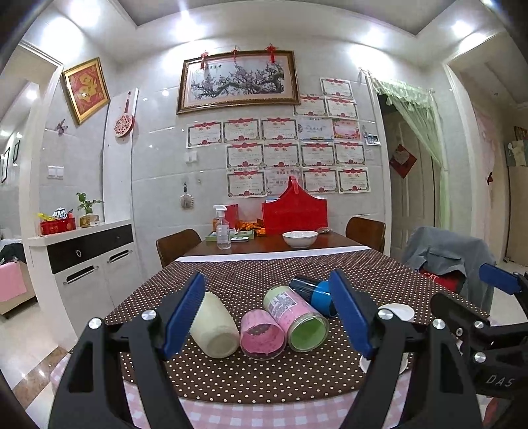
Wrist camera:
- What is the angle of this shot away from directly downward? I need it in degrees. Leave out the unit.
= 85
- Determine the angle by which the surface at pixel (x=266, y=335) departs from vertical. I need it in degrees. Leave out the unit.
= 3
